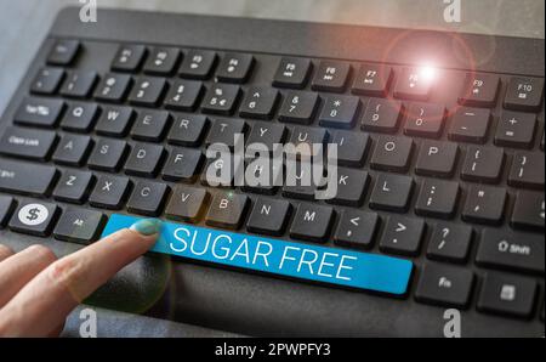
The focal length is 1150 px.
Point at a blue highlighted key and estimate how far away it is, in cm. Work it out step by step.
Location: (279, 258)
Opposite edges: (104, 228), (408, 280)
Apparent span = sqrt((408 - 104)^2 + (280 - 228)^2) = 308 px
Actual span ≈ 11.3 cm
Depth = focal length * actual span / apparent span = 1150 * 11.3 / 308 = 42.2 cm
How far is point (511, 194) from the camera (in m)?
0.409
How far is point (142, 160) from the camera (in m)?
0.456
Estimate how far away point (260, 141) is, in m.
0.448
